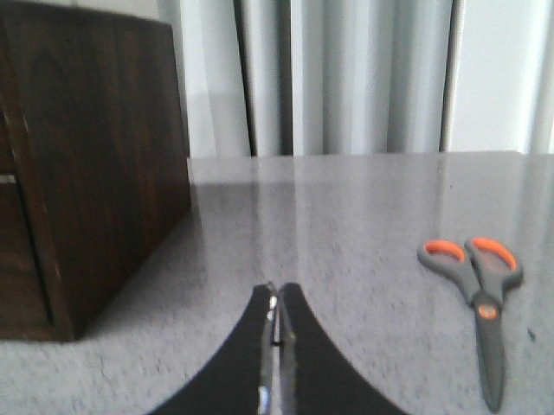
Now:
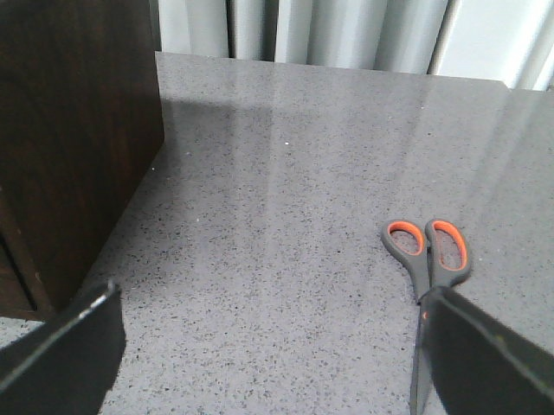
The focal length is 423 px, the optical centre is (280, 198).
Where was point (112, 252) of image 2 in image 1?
[136, 286]
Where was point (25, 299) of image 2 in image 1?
[42, 307]
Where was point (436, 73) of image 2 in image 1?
[448, 150]
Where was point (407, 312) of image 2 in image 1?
[460, 314]
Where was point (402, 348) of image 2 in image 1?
[462, 345]
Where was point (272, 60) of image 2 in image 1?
[290, 154]
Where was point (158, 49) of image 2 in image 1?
[188, 155]
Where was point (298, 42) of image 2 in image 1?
[312, 136]
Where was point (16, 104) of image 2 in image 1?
[58, 92]
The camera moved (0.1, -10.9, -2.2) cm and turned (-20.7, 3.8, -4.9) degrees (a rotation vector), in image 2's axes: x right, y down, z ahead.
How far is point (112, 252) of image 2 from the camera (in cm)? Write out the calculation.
In image 1: (136, 286)
Lens distortion: small
Without the rotation = (136, 286) rotated by (20.7, -3.8, 4.9) degrees = (104, 118)
Disparity in y = 118 − 252 = -134 px
Pixels from centre = 118 − 198 = -80 px
Depth = (focal length × move down − pixels from centre × move ahead) ÷ disparity = (423 × (-10.9) − (-80) × (-2.2)) ÷ (-134) = (-4610.7 − 176) ÷ (-134) = -4786.7 ÷ (-134) = 35.7 cm
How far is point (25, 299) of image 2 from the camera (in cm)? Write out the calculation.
In image 1: (42, 307)
Lens distortion: small
Without the rotation = (42, 307) rotated by (20.7, -3.8, 4.9) degrees = (6, 131)
Disparity in y = 131 − 299 = -168 px
Pixels from centre = 131 − 198 = -67 px
Depth = (focal length × move down − pixels from centre × move ahead) ÷ disparity = (423 × (-10.9) − (-67) × (-2.2)) ÷ (-168) = (-4610.7 − 147.4) ÷ (-168) = -4758.1 ÷ (-168) = 28.3 cm
